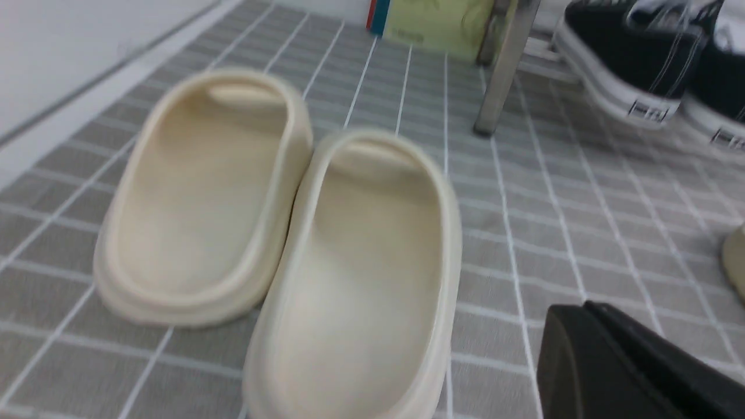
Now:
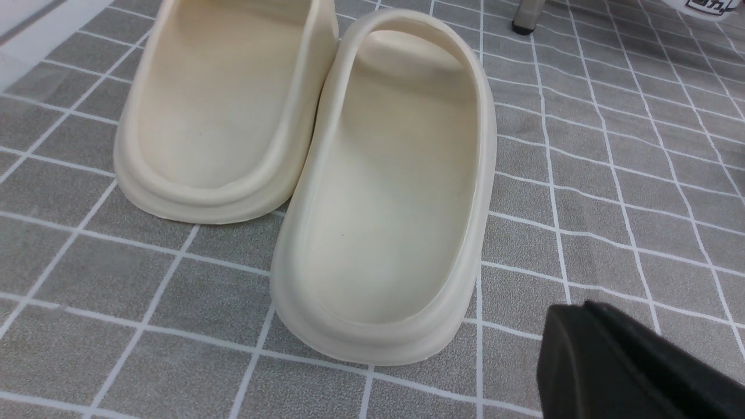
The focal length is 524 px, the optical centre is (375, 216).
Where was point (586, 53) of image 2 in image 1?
[543, 152]
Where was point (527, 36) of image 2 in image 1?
[488, 139]
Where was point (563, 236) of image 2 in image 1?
[529, 327]
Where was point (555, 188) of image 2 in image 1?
[519, 281]
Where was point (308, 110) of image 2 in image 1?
[282, 213]
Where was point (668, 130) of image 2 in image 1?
[624, 221]
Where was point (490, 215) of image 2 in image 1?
[457, 309]
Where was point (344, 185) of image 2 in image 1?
[317, 283]
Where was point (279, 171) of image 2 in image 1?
[254, 272]
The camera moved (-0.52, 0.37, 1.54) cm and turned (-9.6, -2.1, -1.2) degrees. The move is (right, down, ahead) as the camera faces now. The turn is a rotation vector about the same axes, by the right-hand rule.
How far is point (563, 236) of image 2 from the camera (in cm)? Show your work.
In image 1: (529, 327)
Lens distortion: small
Corrected for the turn = (529, 327) rotated by (9.6, 2.1, 1.2) degrees = (545, 242)
Shift in x = 545 - 563 = -18 px
Pixels from centre = 545 - 375 = 170 px
Depth = (focal length * move right - pixels from centre * move ahead) / shift = (524 * (-0.52) - 170 * 1.54) / (-18) = (-272.48 - 261.8) / (-18) = -534.28 / (-18) = 29.7 cm
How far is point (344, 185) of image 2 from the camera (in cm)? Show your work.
In image 1: (317, 283)
Lens distortion: small
Corrected for the turn = (317, 283) rotated by (9.6, 2.1, 1.2) degrees = (336, 194)
Shift in y = 194 - 185 = 9 px, too small to triangulate
Depth by eye ~ 26.3 cm
